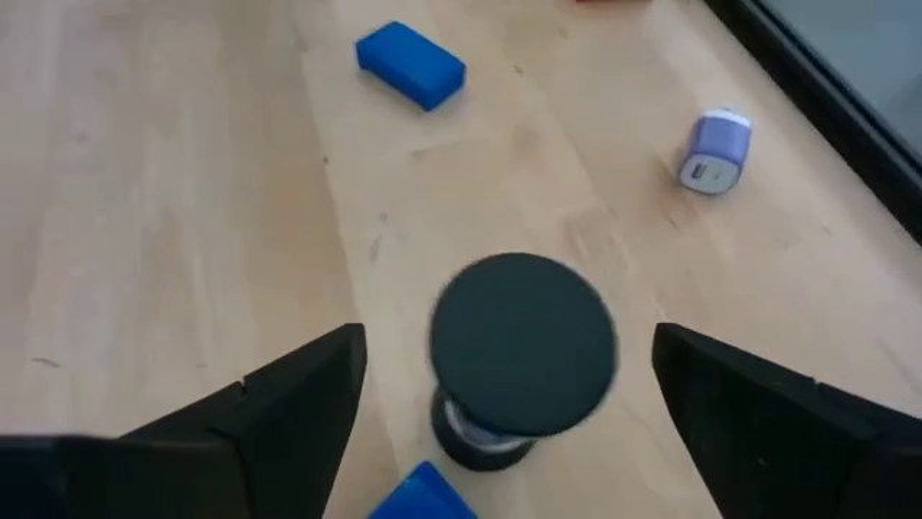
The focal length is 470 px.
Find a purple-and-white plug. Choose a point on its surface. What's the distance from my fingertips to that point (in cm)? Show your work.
Where the fingertips would meet: pixel (508, 340), depth: about 10.9 cm
Purple-and-white plug: pixel (716, 149), depth: about 24.2 cm
Ahead = object depth - fingertip depth = 24.2 - 10.9 = 13.3 cm
Right of the fingertips: about 12.2 cm
Down from the fingertips: about -7.7 cm
Straight-line distance = sqrt(ahead^2 + right^2 + down^2) = sqrt(13.3^2 + 12.2^2 + (-7.7)^2) = 19.6 cm
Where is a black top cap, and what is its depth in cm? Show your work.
Position in the image: (525, 346)
Edge pixels: (429, 335), (616, 354)
Apparent span = sqrt((616 - 429)^2 + (354 - 335)^2) = 188 px
True span: about 4.2 cm
Distance = focal length * true span / apparent span = 470 * 4.2 / 188 = 10.5 cm
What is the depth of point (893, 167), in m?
0.260
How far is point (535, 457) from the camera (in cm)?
19.2
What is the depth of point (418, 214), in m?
0.247
